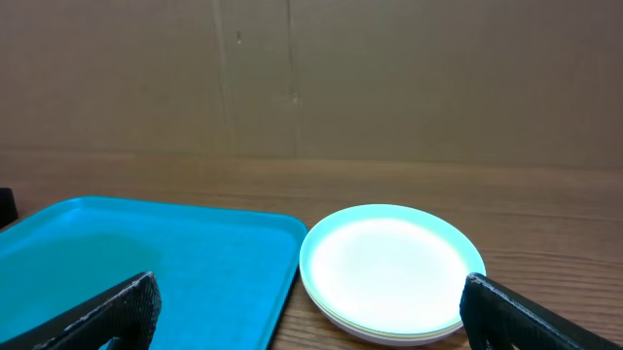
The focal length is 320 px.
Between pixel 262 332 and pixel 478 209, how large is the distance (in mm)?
340

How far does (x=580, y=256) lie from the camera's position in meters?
0.352

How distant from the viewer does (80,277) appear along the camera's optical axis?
1.183 ft

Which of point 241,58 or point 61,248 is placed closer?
point 61,248

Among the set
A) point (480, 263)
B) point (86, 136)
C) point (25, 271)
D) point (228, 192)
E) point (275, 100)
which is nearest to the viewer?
point (480, 263)

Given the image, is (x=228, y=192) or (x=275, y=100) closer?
(x=228, y=192)

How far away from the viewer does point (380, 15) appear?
0.517 metres

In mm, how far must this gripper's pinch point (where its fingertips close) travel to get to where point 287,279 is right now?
260

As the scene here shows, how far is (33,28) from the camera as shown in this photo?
2.171ft

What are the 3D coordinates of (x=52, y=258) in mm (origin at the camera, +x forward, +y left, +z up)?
(394, 323, -106)

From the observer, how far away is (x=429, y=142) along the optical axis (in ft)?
1.912

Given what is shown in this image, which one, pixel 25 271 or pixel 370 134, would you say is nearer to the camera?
pixel 25 271

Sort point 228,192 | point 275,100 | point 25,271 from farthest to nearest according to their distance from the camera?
point 275,100, point 228,192, point 25,271

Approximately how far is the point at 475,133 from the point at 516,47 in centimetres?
14.8

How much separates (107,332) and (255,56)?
0.578 meters

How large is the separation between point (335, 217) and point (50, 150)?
78.1cm

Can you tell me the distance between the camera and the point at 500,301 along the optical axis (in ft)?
0.249

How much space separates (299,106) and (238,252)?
0.324 metres

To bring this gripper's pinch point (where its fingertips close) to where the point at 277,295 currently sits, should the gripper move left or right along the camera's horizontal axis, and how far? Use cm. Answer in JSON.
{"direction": "left", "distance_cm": 3.1}

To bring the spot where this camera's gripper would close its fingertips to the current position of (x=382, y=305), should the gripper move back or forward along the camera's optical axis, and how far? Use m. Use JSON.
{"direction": "forward", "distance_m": 0.204}

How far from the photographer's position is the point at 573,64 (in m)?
0.485

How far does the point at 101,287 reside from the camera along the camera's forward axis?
344 mm

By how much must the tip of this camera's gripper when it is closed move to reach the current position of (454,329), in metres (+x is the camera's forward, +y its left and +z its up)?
(0.163, -0.120, -0.093)

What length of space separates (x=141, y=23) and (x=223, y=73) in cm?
18.5

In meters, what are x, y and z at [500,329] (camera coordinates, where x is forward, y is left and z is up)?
(0.077, -0.047, -0.038)

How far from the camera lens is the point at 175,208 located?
1.522 feet

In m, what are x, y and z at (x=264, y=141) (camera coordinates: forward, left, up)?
(0.653, 0.091, 0.067)
